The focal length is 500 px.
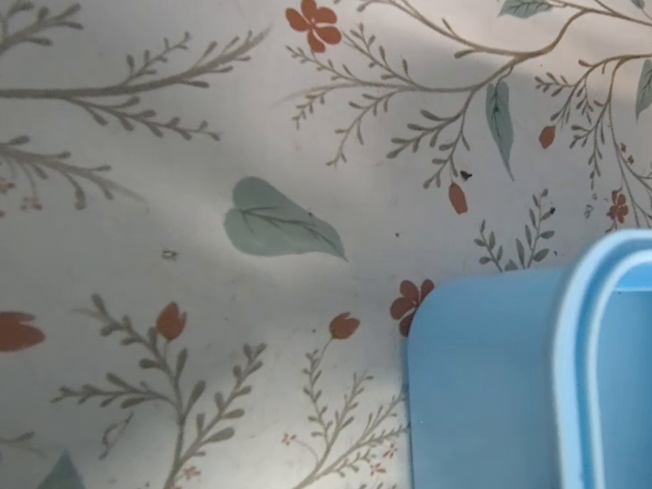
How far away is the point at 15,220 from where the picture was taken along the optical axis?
0.120 metres

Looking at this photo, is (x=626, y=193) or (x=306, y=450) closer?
(x=306, y=450)

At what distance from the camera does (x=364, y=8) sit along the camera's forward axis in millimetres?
152

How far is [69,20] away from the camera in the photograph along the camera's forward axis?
0.126 meters

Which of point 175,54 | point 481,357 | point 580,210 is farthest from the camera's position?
point 580,210

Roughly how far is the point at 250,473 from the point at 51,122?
0.086 metres

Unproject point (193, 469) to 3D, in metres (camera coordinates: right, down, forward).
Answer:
(-0.028, 0.049, 0.127)

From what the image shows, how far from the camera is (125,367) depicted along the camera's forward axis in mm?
124

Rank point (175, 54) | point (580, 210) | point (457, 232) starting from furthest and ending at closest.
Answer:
point (580, 210)
point (457, 232)
point (175, 54)

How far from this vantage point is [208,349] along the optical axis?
0.130 m

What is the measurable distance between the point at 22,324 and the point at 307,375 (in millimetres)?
60

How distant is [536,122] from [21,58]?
0.486ft

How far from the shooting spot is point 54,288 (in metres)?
0.121

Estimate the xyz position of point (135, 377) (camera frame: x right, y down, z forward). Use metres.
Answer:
(-0.039, 0.027, 0.125)

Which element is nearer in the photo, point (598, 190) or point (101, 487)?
point (101, 487)

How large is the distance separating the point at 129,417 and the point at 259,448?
0.098 ft

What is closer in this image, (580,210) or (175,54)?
(175,54)

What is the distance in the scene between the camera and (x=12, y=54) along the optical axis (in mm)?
122

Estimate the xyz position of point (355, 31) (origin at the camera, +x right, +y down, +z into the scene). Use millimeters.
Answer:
(10, -59, 150)

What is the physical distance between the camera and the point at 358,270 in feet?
0.475

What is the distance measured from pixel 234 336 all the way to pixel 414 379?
0.051 m

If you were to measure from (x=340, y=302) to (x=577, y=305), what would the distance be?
72 millimetres

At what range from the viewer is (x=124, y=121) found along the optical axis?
5.05 inches
